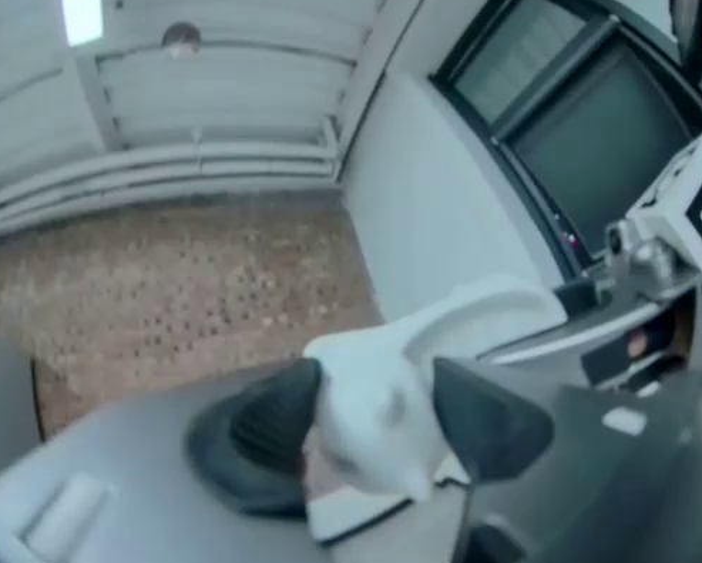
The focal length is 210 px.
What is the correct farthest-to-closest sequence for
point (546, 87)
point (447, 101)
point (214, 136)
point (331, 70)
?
point (214, 136) > point (331, 70) > point (447, 101) > point (546, 87)

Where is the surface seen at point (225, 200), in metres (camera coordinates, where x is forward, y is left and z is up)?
(1.510, 0.996, 0.608)

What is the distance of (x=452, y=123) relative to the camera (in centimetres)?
79.7

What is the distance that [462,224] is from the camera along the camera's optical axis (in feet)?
2.771

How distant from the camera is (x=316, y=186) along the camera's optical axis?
1790 millimetres

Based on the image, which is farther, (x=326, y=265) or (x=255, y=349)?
(x=326, y=265)

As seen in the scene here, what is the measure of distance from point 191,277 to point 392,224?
1.364m

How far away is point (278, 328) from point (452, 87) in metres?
2.015

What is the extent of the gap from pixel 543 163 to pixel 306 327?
167.8cm

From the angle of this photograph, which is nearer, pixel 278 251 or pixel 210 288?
pixel 210 288

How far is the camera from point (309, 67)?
105.2 cm

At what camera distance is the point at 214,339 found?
1219 millimetres

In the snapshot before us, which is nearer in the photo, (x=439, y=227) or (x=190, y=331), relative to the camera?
(x=439, y=227)

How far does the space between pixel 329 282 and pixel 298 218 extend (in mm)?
583

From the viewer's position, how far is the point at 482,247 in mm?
777

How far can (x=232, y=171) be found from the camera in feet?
4.320

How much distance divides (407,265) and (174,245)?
1584mm

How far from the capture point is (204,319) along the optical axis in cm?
123.4

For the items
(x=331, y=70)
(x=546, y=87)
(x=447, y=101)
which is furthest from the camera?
(x=331, y=70)

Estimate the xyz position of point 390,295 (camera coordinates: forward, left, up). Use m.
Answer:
(1.495, -0.278, -0.103)

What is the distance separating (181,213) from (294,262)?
0.950 metres

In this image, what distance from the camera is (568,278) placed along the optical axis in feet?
2.100

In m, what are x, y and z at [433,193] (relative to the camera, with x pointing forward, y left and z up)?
(0.955, -0.406, 0.435)
